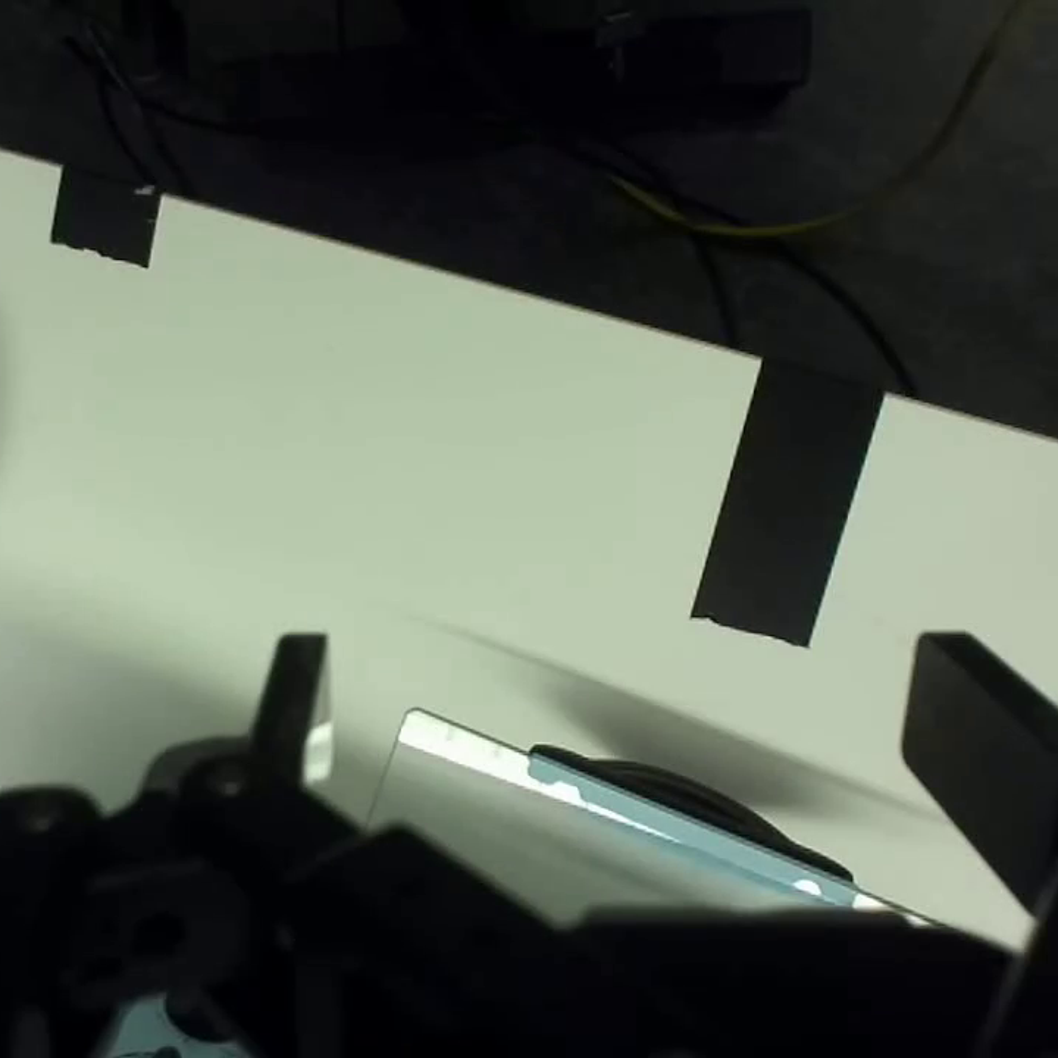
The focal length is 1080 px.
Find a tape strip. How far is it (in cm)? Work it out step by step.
Position in the image: (808, 428)
Edges: (748, 631), (825, 373)
Apparent size = sqrt((825 - 748)^2 + (631 - 373)^2) = 269 px
Real size: about 11.2 cm
Depth = focal length * real size / apparent size = 1080 * 11.2 / 269 = 45.0 cm
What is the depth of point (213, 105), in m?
1.243
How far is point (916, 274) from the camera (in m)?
1.150
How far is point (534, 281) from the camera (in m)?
1.232
